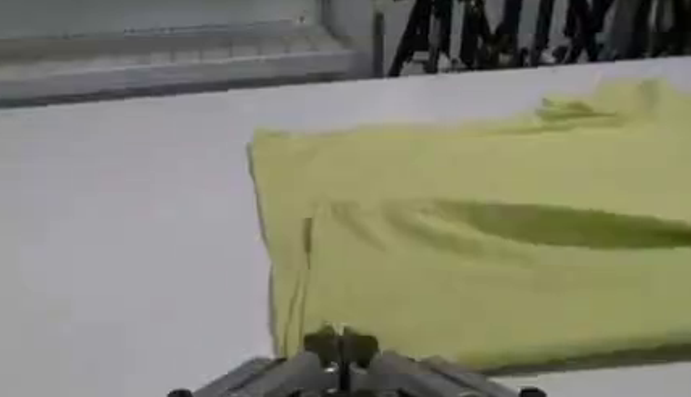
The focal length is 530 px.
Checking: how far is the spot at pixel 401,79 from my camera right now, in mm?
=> ~632 millimeters.
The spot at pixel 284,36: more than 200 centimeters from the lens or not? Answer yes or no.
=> No.
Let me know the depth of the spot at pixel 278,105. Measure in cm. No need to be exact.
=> ~55 centimeters.
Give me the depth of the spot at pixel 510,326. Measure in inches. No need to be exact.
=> ~10 inches.
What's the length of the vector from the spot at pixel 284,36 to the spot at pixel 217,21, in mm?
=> ~230 millimeters.
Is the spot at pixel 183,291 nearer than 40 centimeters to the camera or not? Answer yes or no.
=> Yes.
